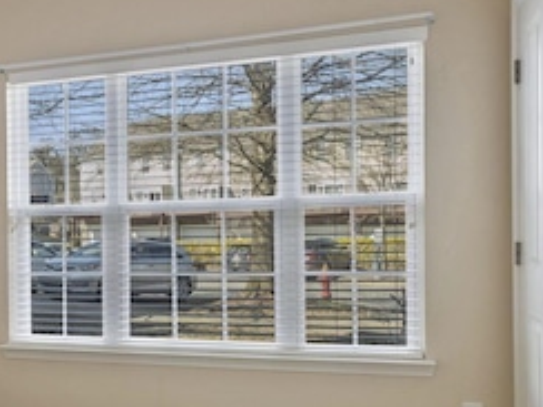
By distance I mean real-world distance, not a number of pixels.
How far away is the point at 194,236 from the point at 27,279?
953 millimetres

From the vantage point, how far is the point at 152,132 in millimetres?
3394

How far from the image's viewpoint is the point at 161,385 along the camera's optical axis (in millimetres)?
3244

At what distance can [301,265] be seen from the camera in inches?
126

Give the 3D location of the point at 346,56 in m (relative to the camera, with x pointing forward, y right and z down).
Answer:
(3.24, 0.30, -0.64)

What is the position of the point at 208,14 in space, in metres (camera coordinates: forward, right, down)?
(3.34, -0.32, -0.88)

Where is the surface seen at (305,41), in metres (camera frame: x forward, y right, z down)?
(3.24, 0.13, -0.71)

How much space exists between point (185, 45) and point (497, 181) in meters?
1.50

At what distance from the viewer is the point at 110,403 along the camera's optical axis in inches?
129

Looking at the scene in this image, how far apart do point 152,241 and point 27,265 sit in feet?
2.36

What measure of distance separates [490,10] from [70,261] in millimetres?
2213

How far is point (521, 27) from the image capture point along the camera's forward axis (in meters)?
2.93

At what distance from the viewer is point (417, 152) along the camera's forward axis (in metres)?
3.16

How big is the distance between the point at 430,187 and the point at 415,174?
0.09m

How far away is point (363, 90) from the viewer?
323 centimetres

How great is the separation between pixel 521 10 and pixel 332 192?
100 centimetres

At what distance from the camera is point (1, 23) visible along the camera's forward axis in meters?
3.54

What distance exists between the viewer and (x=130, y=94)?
11.2ft
